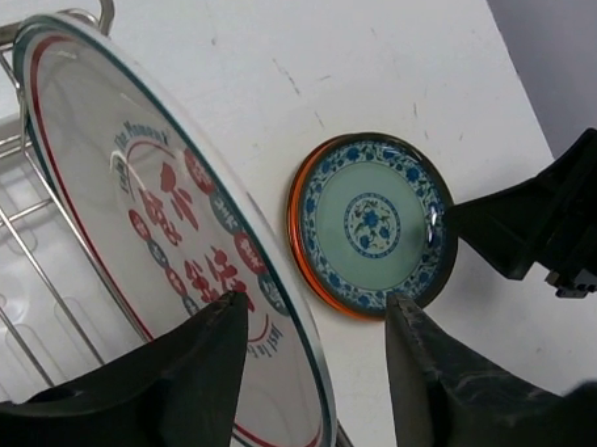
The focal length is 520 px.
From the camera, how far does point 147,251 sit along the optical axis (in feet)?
0.88

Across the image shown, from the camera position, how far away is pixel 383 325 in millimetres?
427

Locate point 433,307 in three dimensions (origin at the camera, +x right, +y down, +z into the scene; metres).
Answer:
(0.122, 0.076, 0.456)

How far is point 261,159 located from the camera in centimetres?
39.8

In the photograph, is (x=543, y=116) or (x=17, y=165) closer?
(x=17, y=165)

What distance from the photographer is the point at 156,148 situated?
0.642 ft

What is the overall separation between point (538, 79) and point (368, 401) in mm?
432

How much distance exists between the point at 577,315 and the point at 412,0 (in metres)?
0.38

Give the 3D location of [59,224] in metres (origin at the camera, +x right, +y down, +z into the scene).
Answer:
(-0.143, 0.001, 0.318)

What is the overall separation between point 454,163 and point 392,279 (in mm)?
149

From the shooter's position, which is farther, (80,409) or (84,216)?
(84,216)

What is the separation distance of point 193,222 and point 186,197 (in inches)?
0.48

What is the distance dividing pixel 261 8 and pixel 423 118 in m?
0.17

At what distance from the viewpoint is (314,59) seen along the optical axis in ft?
1.43

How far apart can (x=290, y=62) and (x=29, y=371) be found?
28.9 cm

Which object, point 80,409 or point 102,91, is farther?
point 102,91

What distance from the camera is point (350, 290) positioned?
0.40 meters

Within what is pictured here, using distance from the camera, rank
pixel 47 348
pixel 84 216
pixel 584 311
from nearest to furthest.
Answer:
pixel 84 216, pixel 47 348, pixel 584 311

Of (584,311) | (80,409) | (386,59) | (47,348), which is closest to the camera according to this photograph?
(80,409)

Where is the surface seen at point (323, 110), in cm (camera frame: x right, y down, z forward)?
(2.1, -9.3, 43.2)

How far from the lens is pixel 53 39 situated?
0.18 meters

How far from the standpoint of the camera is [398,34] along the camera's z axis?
48.3 cm

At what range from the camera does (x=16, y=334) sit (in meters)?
0.30
